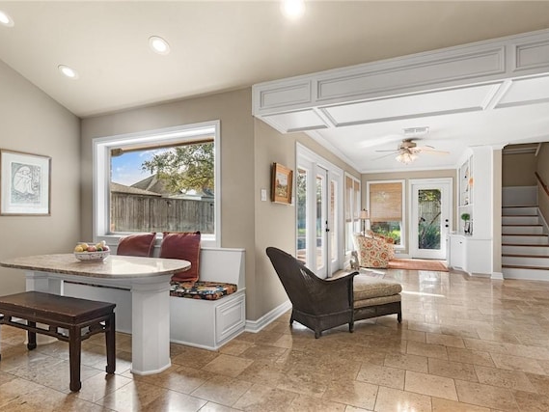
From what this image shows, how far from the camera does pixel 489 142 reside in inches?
227

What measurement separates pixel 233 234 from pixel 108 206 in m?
2.09

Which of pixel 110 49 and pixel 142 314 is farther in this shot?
pixel 110 49

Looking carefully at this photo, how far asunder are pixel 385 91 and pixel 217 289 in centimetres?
229

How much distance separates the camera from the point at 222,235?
3.42 metres

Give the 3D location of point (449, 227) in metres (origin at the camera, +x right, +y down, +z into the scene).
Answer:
(4.47, 0.54, 8.43)

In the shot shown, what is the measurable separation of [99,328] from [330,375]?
1.73 m

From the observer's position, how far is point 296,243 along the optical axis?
4478 mm

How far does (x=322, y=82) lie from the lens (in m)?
2.99

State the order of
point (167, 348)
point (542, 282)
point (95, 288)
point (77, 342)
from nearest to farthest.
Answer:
1. point (77, 342)
2. point (167, 348)
3. point (95, 288)
4. point (542, 282)

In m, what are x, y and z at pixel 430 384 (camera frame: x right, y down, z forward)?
(1.09, 1.25, 2.29)

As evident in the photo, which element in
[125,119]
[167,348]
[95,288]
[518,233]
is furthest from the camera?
[518,233]

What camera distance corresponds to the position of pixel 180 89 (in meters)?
3.40

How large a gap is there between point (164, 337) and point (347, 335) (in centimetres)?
175

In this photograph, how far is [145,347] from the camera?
2404 millimetres

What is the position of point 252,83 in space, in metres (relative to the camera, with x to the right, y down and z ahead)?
(-0.22, -1.22, 3.23)

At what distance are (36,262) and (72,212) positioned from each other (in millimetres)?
1788

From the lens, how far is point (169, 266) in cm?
240

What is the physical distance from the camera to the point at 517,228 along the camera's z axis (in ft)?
22.9

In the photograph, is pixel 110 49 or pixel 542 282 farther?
pixel 542 282

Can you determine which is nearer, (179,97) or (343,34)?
(343,34)

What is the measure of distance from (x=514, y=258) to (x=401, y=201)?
305cm

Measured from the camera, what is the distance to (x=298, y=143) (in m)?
4.51
